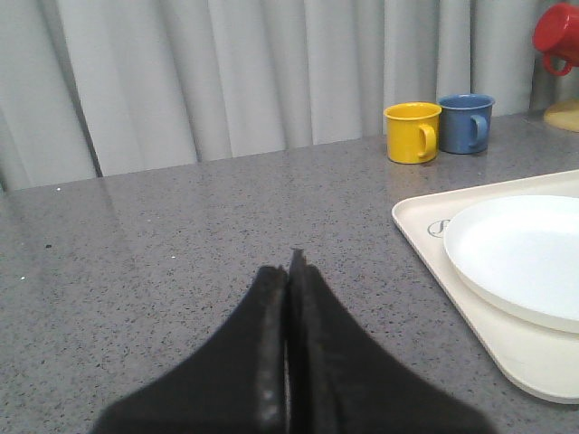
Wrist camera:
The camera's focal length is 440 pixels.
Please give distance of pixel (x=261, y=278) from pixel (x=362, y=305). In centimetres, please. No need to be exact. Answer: 28 centimetres
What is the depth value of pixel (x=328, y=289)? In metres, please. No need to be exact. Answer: 0.10 metres
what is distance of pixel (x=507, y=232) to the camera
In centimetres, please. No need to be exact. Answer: 44 centimetres
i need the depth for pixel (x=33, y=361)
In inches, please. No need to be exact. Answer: 14 inches
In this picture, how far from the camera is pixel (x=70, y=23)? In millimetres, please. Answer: 619 millimetres
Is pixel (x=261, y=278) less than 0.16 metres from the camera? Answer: Yes
